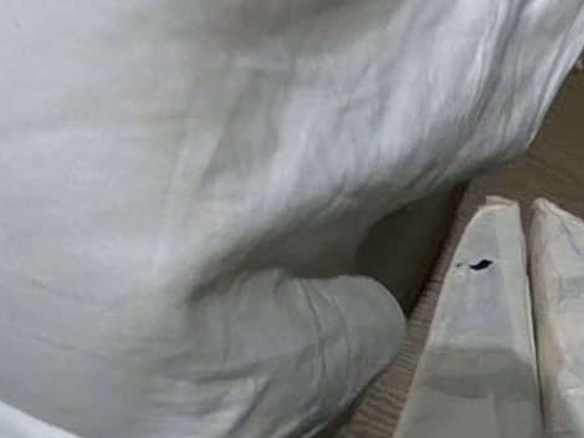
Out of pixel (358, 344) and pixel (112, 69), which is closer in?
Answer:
pixel (112, 69)
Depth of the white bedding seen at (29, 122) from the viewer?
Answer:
about 14.6 cm
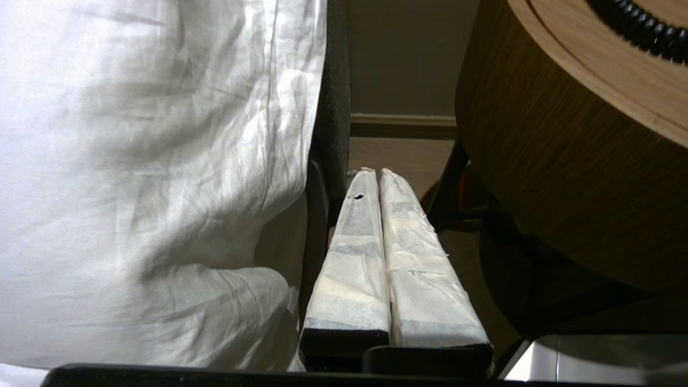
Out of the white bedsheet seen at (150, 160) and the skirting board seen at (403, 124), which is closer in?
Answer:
the white bedsheet
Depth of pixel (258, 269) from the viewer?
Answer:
about 23.8 cm
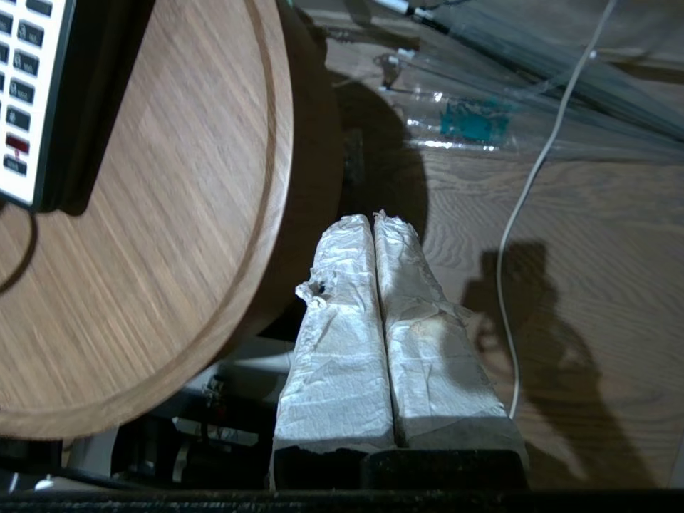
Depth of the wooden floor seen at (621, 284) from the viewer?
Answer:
about 79.0 cm
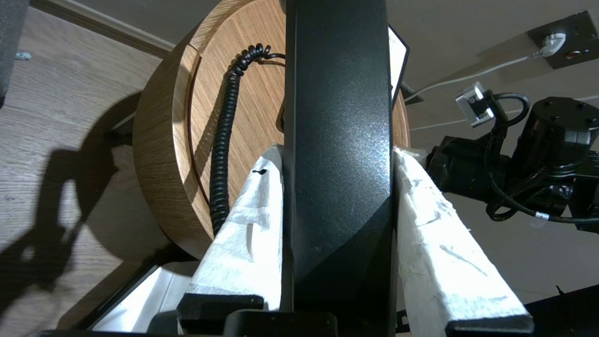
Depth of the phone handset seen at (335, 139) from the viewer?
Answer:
about 9.5 cm
